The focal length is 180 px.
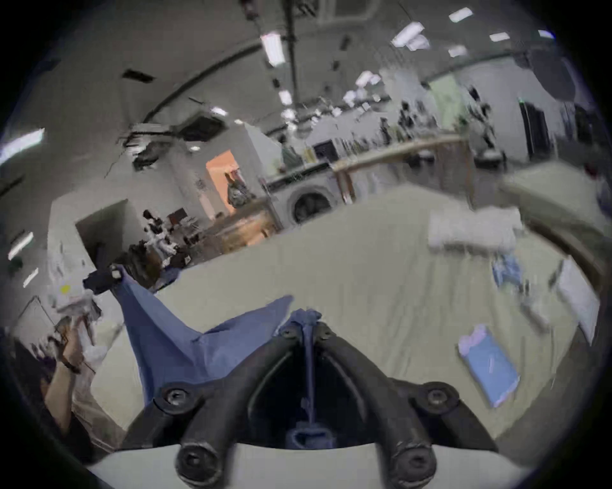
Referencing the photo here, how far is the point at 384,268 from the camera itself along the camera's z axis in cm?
48.6

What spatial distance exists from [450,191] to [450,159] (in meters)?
2.188

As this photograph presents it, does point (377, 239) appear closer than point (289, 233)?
Yes

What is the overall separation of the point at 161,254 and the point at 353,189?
5311mm

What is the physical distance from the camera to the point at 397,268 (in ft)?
1.514

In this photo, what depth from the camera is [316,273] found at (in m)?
0.600

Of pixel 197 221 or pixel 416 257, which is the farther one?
pixel 197 221

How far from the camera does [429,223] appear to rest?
56.5 centimetres

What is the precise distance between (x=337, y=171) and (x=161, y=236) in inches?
152.76

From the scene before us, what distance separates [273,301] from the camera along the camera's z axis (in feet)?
1.819

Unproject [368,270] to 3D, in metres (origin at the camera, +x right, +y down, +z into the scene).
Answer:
(0.184, 0.075, 0.510)

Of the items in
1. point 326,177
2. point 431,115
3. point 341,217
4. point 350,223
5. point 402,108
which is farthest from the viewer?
point 431,115

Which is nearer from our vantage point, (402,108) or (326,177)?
(326,177)

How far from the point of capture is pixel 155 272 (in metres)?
3.745

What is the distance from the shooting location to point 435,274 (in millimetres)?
382

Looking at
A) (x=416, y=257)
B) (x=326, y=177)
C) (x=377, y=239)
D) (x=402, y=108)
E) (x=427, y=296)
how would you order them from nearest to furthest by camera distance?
(x=427, y=296), (x=416, y=257), (x=377, y=239), (x=326, y=177), (x=402, y=108)

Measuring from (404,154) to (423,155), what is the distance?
2.801 m

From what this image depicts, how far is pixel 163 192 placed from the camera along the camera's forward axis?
4652mm

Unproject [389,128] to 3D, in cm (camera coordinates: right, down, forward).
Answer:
(292.3, -408.1, 509.9)

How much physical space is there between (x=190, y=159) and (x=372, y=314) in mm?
7361

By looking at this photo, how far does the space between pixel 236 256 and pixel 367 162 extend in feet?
4.226

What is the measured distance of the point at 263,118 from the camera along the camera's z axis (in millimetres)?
6664

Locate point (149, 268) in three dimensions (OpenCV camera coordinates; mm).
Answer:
(-4133, 624, 3615)
